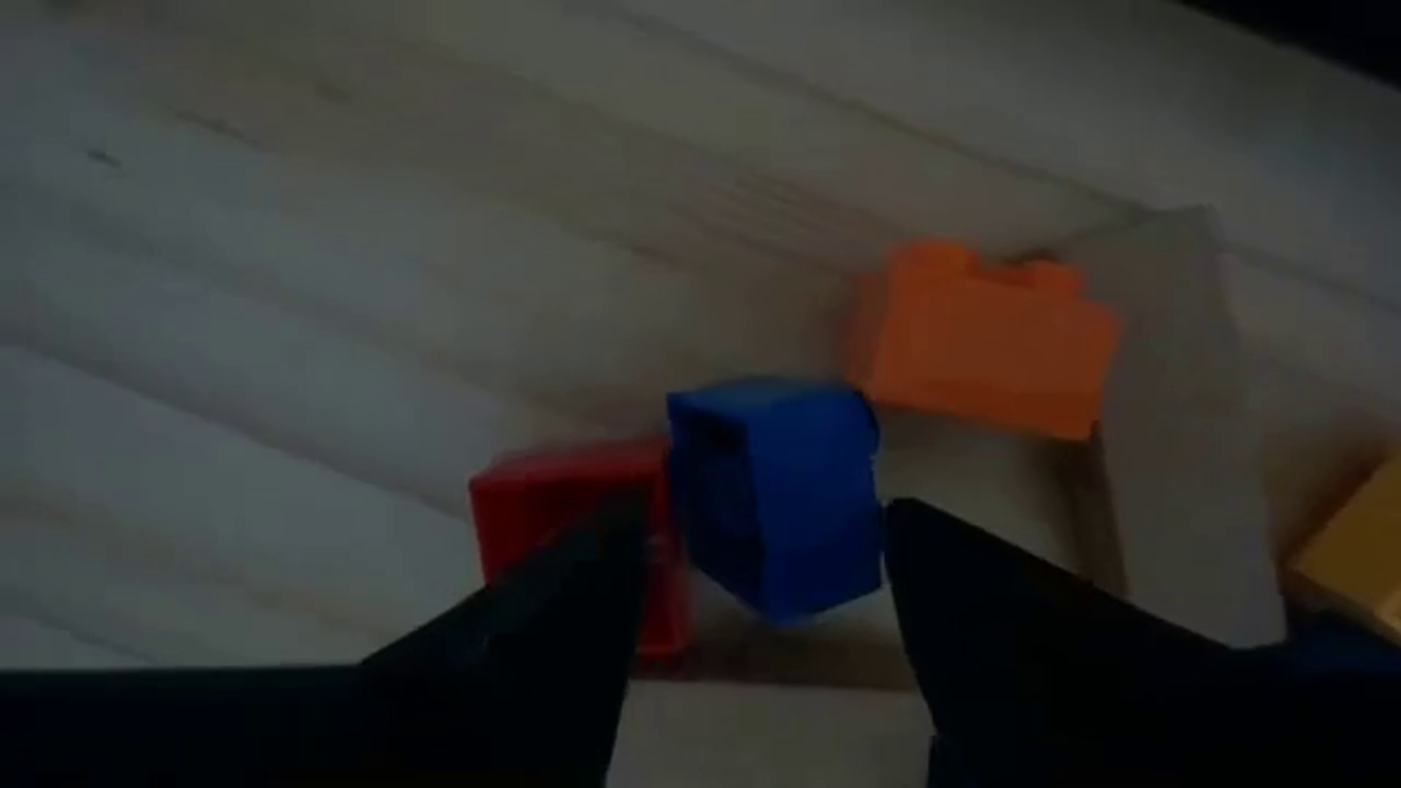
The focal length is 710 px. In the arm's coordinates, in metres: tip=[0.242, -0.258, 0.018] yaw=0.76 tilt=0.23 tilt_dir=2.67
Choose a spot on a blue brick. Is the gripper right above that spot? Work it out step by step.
Blue brick: pixel (771, 495)
Spot straight below the gripper: (776, 518)
Gap right in the picture ≈ 0.000 m
Gap up in the picture ≈ 0.006 m
Picture right, in the arm's axes = (cos(yaw), sin(yaw)) = (cos(0.76), sin(0.76)) = (0.725, 0.689)
Picture up, in the arm's axes = (-sin(yaw), cos(yaw)) = (-0.689, 0.725)
Move = gap right × picture right + gap up × picture up = 0.000 × (0.725, 0.689) + 0.006 × (-0.689, 0.725) = (-0.004, 0.004) m
Target = tip + move = (0.242, -0.258) + (-0.004, 0.004) = (0.238, -0.254) m
Length of the move = √((-0.004)² + 0.004²) = 0.006 m
Lined up (within 0.02 m)? 0.006 < 0.02, so yes
